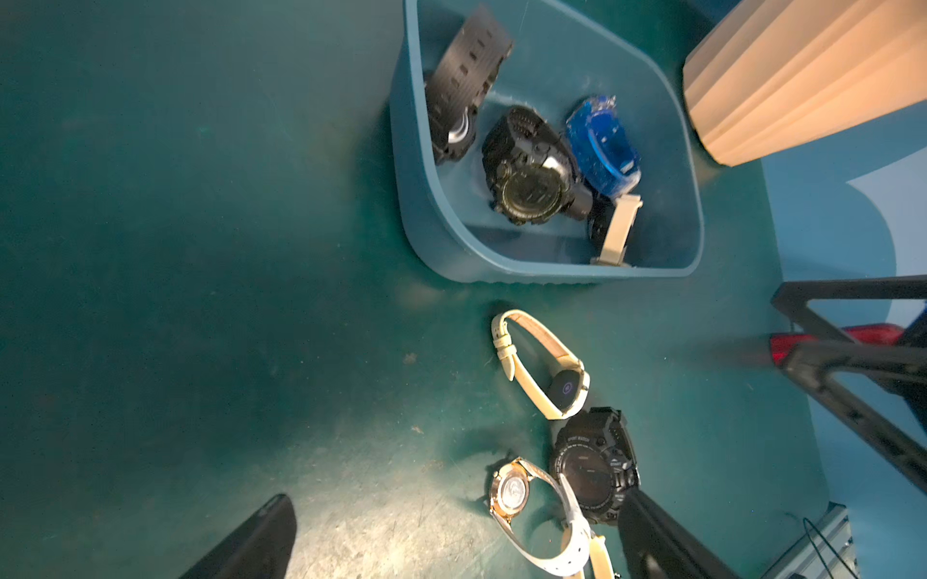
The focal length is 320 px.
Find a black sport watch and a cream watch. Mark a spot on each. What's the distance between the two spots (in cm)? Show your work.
Black sport watch: at (594, 451), depth ≈ 20.7 cm
Cream watch: at (561, 403), depth ≈ 22.0 cm
Difference across the image ≈ 3.0 cm
Depth difference = 22.0 − 20.7 = 1.3 cm
Total distance = √(difference across the image² + depth difference²) = √(3.0² + 1.3²) = 3.3 cm
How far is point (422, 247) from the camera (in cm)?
18.4
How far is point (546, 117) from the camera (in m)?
0.270
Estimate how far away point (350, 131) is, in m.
0.192
